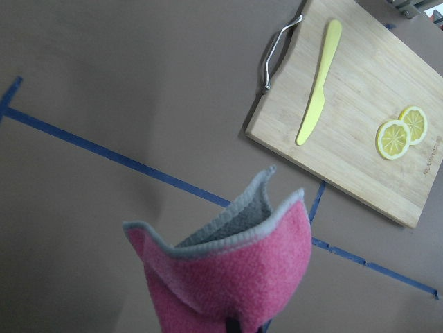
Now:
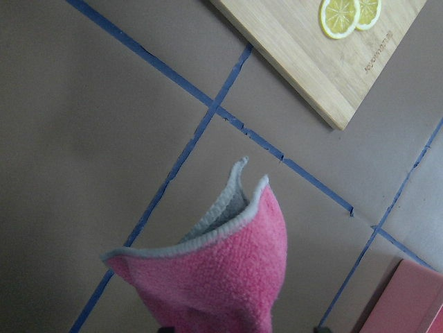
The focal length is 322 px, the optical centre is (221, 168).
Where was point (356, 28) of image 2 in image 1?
[409, 146]
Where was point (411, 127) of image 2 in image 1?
out of view
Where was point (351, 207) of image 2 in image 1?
[435, 290]
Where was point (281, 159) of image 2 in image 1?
[364, 264]
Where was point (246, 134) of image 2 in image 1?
[331, 251]
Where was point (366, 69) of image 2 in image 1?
[424, 172]
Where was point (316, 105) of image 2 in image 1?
[387, 214]
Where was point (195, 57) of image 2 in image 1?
hidden
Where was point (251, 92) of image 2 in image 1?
[330, 217]
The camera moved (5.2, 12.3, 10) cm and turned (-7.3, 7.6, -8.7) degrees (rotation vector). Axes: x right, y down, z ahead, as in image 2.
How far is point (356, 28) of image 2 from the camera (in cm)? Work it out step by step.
Match in image 1: (409, 146)
Lens distortion: small
Corrected for the turn = (409, 146) rotated by (7.3, -7.6, 8.7) degrees = (361, 131)
Parallax in y = 131 − 28 = 103 px
Pixels from centre = 131 − 168 = -37 px
Depth = (focal length × move down − pixels from centre × move ahead) ÷ parallax = (322 × 12.3 − (-37) × 10) ÷ 103 = (3960.6 − (-370)) ÷ 103 = 4330.6 ÷ 103 = 42.0 cm
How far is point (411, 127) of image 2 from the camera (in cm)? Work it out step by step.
Match in image 1: out of view, so can't triangulate
Estimated depth ≈ 55.0 cm
